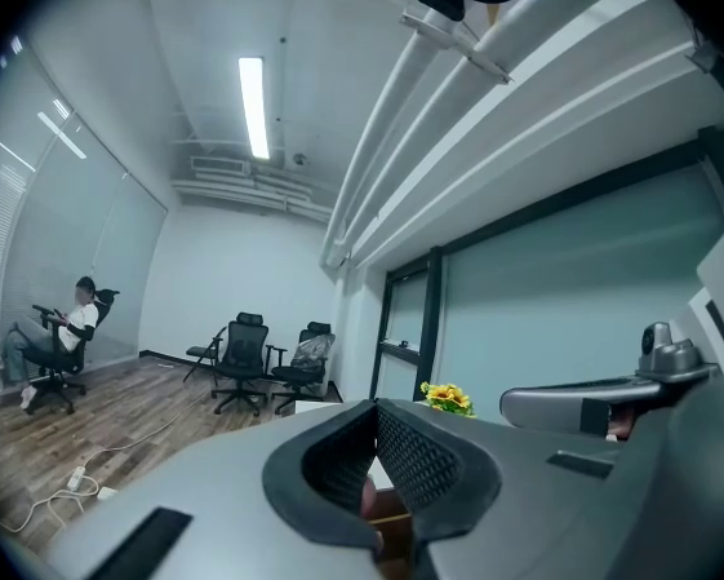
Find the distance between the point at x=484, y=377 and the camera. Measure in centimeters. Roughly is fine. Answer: About 93 cm from the camera.
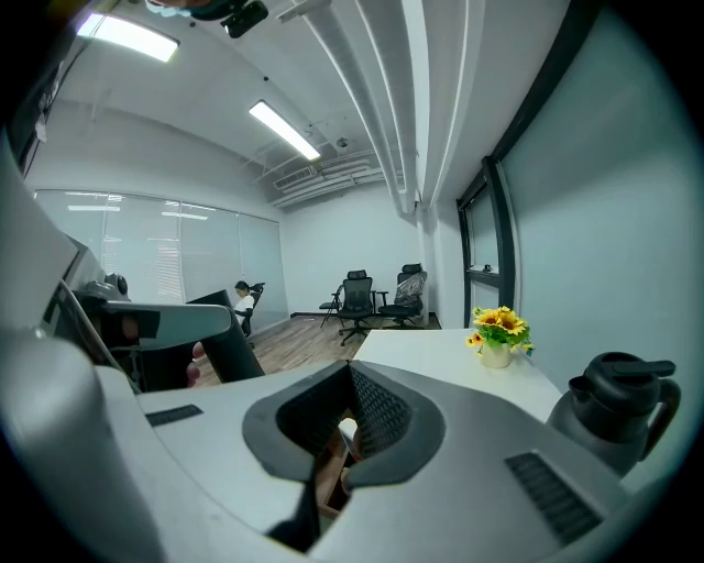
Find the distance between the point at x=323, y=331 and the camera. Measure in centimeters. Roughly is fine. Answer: About 295 cm from the camera.
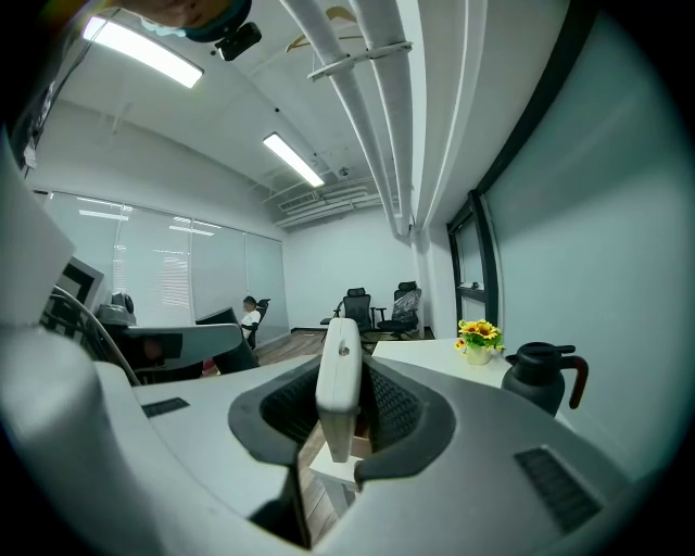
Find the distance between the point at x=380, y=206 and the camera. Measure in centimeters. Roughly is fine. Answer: About 340 cm from the camera.
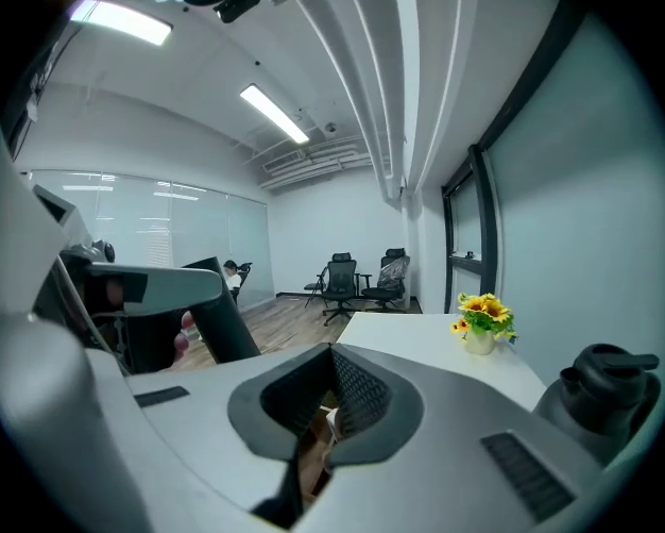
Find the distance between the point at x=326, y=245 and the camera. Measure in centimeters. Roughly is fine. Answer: About 344 cm from the camera.
